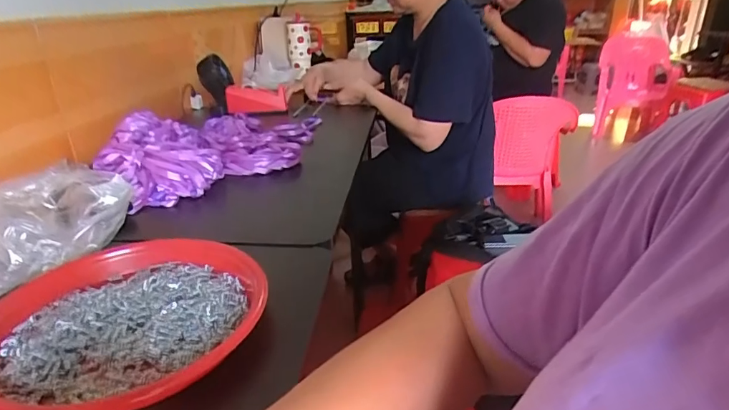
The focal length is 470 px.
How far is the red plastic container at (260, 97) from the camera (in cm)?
119.4
